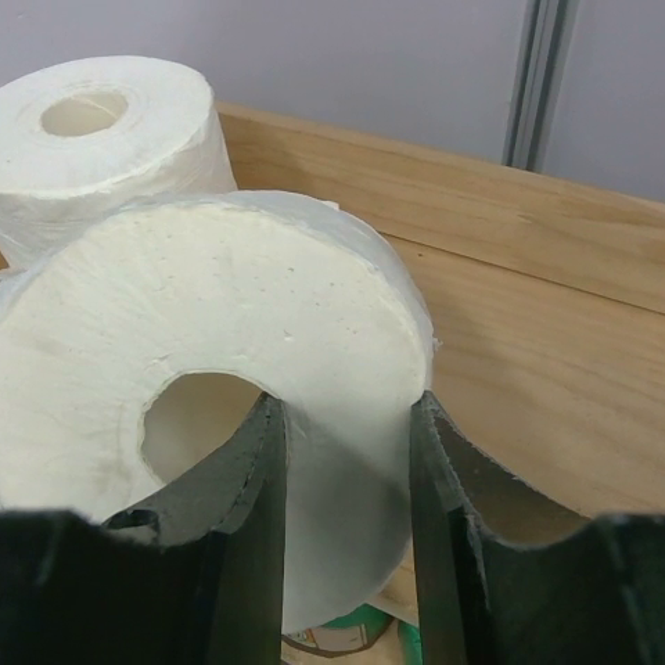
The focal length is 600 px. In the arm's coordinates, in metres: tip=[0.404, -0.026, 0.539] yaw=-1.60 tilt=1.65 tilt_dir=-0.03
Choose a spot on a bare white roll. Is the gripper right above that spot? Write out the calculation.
Bare white roll: pixel (94, 135)
Going straight down, the gripper lands at: (354, 403)
Offset right in the picture ≈ -0.105 m
Offset up in the picture ≈ 0.129 m
Picture right, in the arm's axes = (cos(yaw), sin(yaw)) = (cos(-1.60), sin(-1.60)) = (-0.029, -1.000)
Picture up, in the arm's axes = (-sin(yaw), cos(yaw)) = (1.000, -0.029)
Move = offset right × picture right + offset up × picture up = -0.105 × (-0.029, -1.000) + 0.129 × (1.000, -0.029) = (0.132, 0.101) m
New position = tip + move = (0.404, -0.026) + (0.132, 0.101) = (0.536, 0.075) m
Distance to move = √(0.132² + 0.101²) = 0.166 m
Lined up (within 0.02 m)? 0.166 ≥ 0.02, so no
